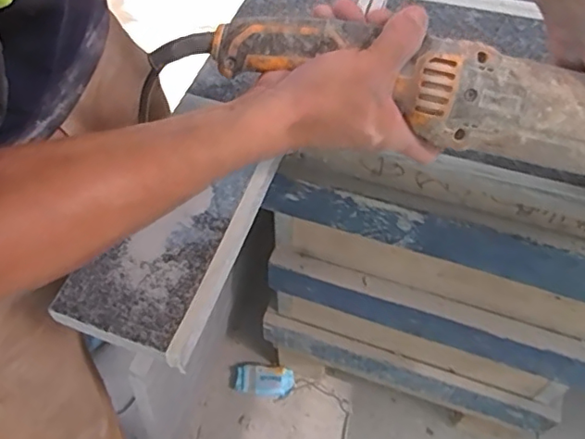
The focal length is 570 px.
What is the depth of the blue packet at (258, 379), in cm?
108.6
